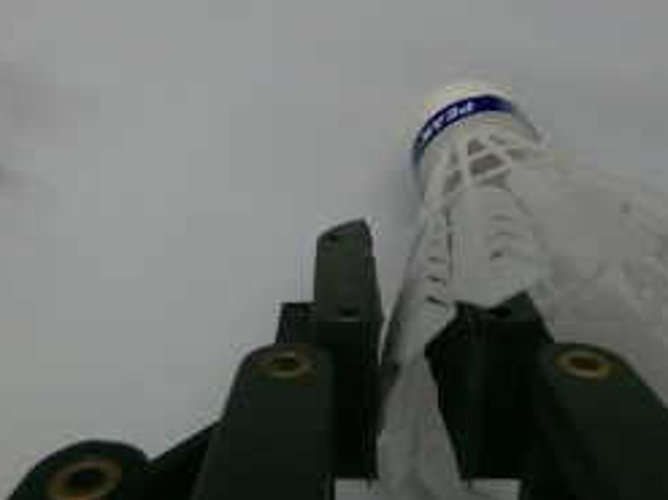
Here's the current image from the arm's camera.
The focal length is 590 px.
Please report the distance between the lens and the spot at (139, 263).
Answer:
138 mm
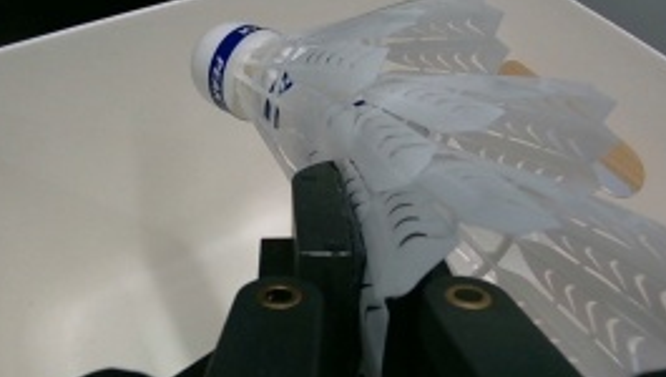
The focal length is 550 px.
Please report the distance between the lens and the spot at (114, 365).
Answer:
251 mm
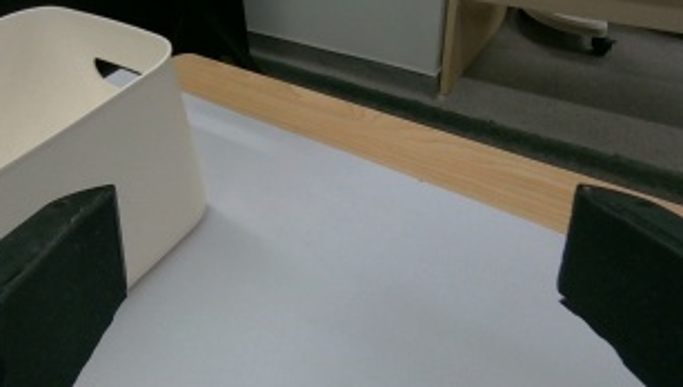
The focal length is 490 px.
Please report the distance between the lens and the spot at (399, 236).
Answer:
371 mm
